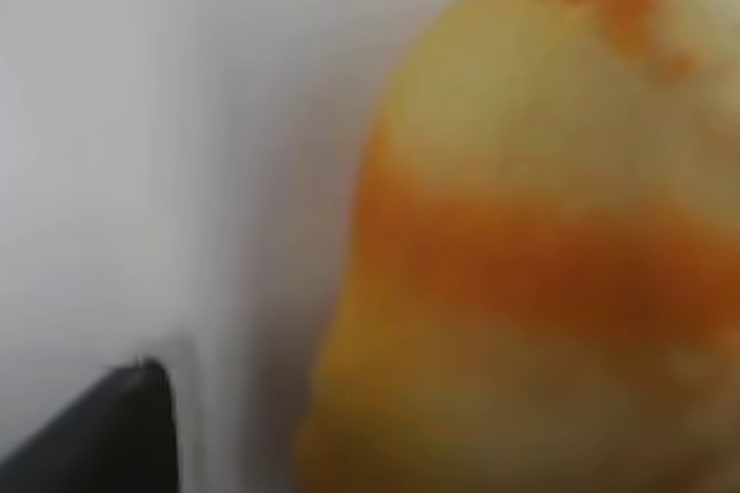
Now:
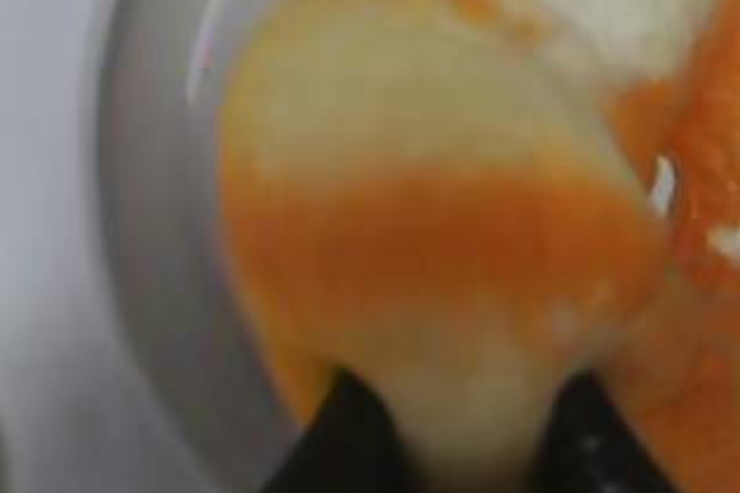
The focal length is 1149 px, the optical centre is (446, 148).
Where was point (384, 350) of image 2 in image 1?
moved
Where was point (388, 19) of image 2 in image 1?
moved
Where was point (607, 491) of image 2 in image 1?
on the gripper
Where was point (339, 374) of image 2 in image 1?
on the gripper
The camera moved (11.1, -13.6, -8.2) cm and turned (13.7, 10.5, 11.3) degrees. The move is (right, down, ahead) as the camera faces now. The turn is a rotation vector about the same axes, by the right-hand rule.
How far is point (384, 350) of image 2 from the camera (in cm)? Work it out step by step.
Match in image 1: it moved, so can't triangulate
Depth by eye ≈ 10.1 cm
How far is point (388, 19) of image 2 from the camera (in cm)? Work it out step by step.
Match in image 1: it moved, so can't triangulate
Depth by eye ≈ 11.6 cm
